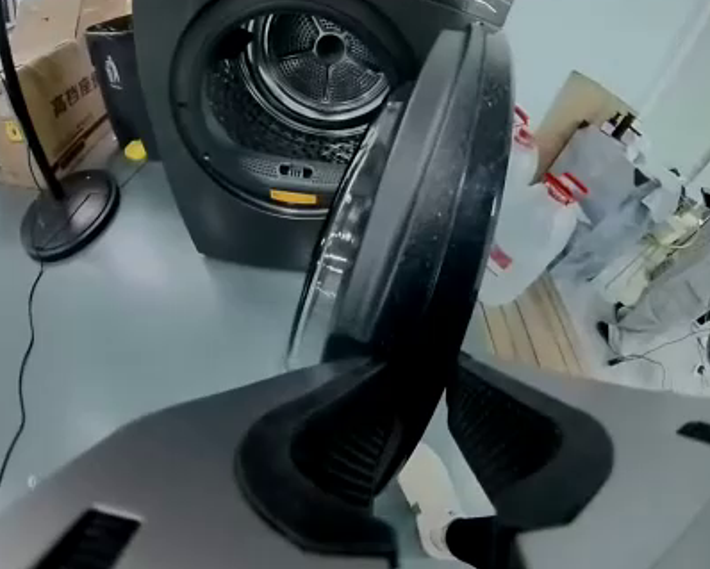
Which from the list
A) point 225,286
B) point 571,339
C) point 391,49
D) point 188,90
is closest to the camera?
point 391,49

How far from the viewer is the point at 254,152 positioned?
539mm

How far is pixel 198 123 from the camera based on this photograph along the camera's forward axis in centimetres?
43.9

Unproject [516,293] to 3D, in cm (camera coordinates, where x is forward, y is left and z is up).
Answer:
(85.1, -56.5, -5.1)

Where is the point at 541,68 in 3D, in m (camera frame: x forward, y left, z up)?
(0.755, -0.795, 0.948)

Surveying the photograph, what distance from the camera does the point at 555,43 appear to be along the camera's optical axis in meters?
0.644

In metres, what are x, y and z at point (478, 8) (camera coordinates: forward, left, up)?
(0.224, -0.153, 0.382)

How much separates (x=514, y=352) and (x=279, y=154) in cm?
96.4

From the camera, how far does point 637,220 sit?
821 mm

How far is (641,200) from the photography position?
2.398 ft

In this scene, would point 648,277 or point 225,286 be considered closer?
point 225,286

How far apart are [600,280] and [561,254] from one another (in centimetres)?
54.7

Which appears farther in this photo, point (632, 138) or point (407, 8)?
point (632, 138)

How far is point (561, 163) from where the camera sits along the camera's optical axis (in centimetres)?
109.3

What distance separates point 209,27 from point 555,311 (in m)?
1.516

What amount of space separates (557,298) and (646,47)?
145.4cm

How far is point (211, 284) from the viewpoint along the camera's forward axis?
76.7 cm

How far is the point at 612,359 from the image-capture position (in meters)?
1.050

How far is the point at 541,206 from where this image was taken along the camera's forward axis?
2.085ft

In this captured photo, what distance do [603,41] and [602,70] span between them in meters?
0.154

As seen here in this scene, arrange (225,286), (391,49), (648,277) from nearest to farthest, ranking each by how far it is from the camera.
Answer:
(391,49), (225,286), (648,277)

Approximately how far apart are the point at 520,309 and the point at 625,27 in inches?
57.61

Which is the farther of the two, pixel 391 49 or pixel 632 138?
pixel 632 138
